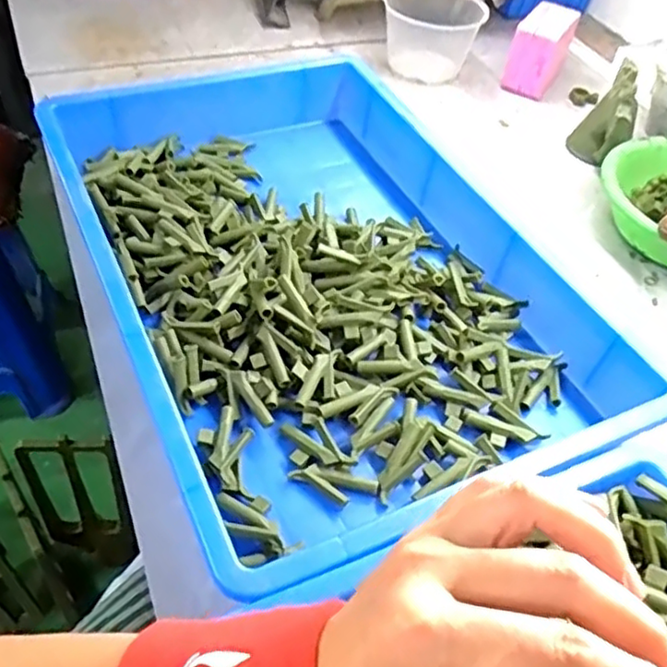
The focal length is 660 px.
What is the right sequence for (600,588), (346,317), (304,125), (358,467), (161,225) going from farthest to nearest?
(304,125), (161,225), (346,317), (358,467), (600,588)

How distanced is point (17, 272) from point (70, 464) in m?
0.530

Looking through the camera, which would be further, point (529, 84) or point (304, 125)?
point (529, 84)

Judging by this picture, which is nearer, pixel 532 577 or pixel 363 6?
pixel 532 577

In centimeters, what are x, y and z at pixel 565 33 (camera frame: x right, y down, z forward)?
(31.4, -40.6, 91.4)

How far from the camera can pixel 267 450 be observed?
0.513m

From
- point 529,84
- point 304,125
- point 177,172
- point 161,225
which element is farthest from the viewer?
point 529,84

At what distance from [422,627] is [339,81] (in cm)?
72.7

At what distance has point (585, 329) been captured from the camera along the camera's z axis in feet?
1.917

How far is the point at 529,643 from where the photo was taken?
0.629 feet

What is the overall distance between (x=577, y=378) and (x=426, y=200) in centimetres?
26.3

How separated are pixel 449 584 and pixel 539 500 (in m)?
0.042

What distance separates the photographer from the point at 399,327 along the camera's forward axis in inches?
22.86

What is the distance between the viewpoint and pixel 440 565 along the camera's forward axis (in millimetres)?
219

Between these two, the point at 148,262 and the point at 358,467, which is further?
the point at 148,262

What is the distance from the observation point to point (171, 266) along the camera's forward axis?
601mm

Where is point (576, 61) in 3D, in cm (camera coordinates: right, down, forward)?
(34.9, -39.1, 97.0)

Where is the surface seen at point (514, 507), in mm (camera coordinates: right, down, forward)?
(63, 60, 228)

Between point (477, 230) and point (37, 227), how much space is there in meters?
0.954

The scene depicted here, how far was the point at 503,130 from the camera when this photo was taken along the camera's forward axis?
2.898 feet

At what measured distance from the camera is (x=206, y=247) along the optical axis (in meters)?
0.628

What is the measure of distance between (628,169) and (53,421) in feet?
3.765

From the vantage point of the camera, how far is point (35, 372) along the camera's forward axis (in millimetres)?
1511
